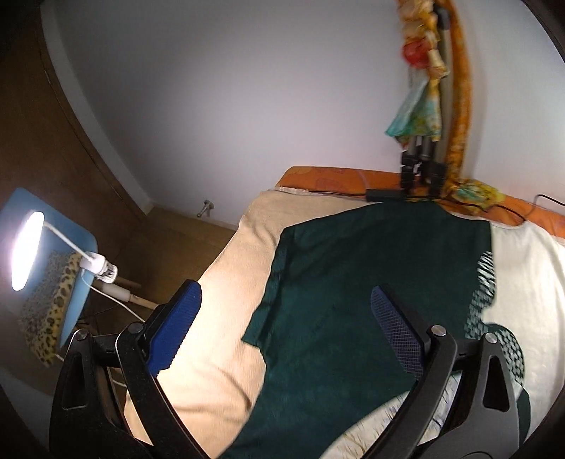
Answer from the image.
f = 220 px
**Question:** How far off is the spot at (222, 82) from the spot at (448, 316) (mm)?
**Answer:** Roughly 558 mm.

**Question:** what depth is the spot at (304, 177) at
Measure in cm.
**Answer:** Roughly 42.8 cm.

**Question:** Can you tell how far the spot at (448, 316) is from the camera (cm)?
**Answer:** Roughly 16.7 cm.

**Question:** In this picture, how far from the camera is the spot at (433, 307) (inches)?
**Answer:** Roughly 7.2 in.

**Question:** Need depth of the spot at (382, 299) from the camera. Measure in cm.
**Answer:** Roughly 9.2 cm.

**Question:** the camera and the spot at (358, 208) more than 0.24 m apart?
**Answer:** Yes.

